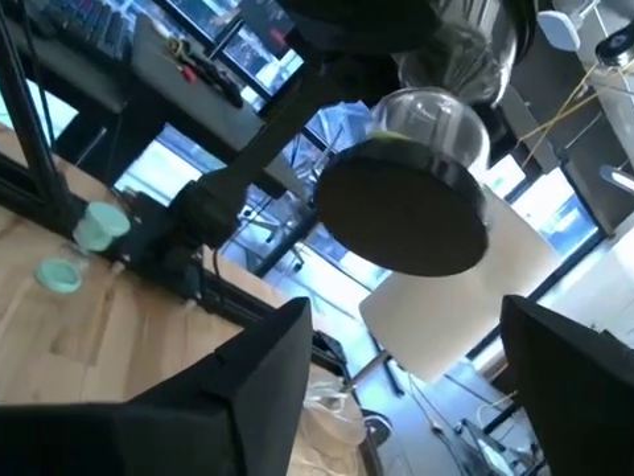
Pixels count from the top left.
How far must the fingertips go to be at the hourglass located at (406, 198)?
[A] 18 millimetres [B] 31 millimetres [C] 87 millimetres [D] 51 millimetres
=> [B] 31 millimetres
